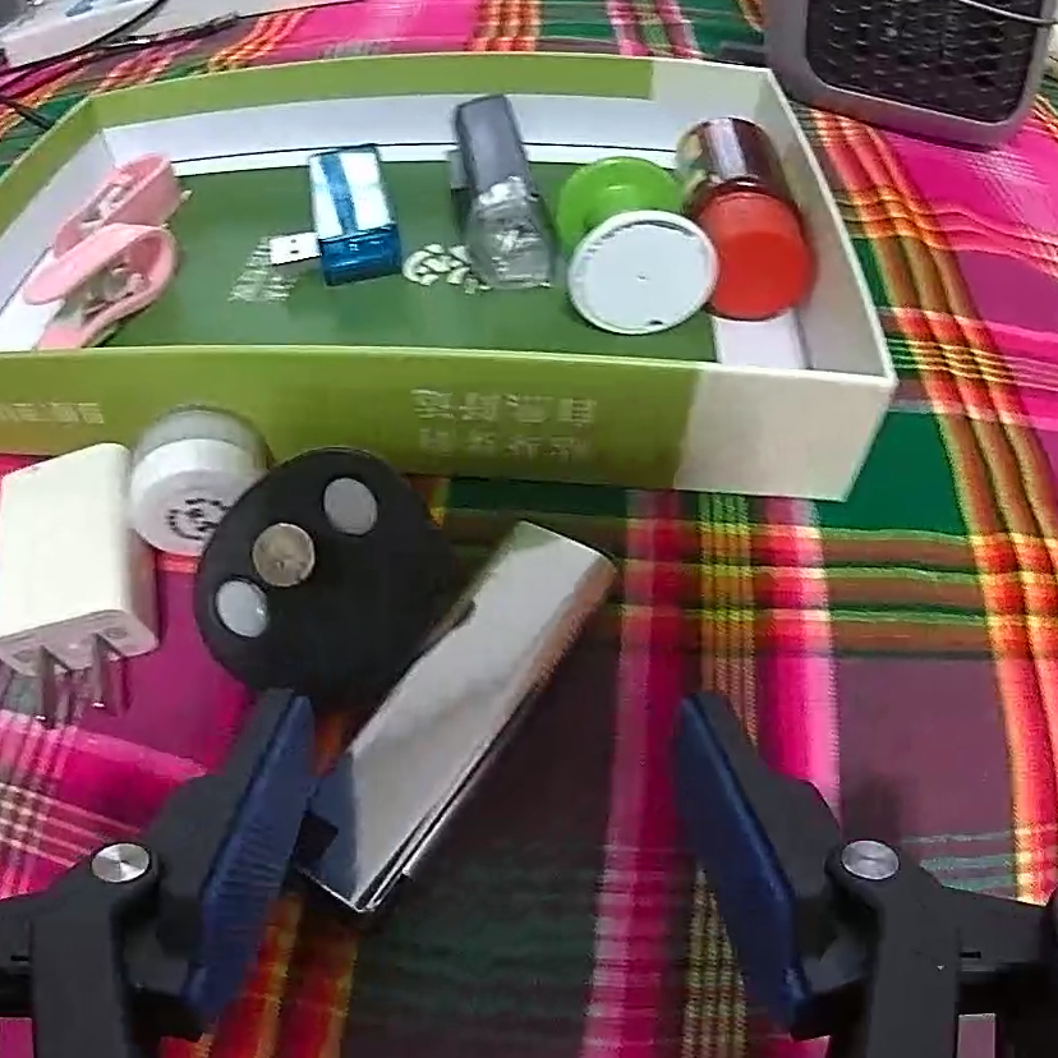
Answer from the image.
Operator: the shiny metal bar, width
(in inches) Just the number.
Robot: 0.7
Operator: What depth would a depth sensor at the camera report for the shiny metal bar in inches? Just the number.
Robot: 4.8
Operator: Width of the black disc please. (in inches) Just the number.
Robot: 1.6
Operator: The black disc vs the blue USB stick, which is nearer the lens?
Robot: black disc
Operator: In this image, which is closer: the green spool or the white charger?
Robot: white charger
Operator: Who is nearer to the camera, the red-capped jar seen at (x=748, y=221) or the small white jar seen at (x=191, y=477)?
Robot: small white jar
